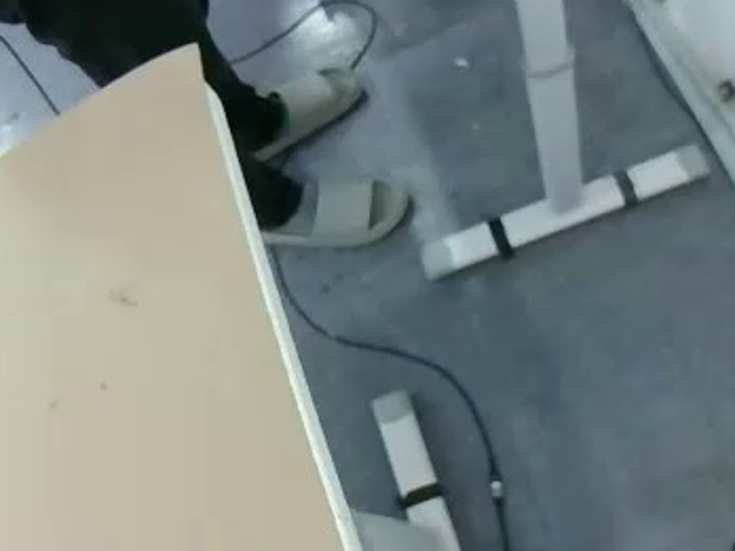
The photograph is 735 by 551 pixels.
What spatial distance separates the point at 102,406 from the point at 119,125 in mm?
166

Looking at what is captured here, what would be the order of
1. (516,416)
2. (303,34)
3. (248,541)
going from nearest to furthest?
(248,541) < (516,416) < (303,34)

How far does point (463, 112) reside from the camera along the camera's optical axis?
4.537 feet

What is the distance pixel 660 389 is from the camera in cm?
111.0

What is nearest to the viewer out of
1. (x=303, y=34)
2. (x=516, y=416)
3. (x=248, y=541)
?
(x=248, y=541)

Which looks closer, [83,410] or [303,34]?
[83,410]

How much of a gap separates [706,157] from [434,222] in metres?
0.487

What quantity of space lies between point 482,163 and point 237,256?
3.308 ft

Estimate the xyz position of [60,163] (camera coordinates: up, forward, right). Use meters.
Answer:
(0.070, 0.434, -0.184)

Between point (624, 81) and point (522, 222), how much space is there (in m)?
0.355

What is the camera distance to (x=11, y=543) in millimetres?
358

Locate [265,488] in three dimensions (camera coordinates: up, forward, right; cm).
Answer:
(-9.6, 33.7, -4.8)

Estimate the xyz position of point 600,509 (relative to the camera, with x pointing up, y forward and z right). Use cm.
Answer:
(-34.8, 107.0, 34.9)

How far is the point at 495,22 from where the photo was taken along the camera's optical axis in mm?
1447

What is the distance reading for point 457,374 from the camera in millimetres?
1203

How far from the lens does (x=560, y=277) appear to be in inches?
47.86

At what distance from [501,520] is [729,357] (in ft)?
1.444

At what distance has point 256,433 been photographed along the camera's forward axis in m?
0.347

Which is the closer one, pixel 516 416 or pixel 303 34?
pixel 516 416

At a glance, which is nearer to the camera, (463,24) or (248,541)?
(248,541)

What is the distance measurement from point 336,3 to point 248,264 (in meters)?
1.309

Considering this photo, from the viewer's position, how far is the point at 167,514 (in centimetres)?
34.3

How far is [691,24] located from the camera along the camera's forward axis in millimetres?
1147
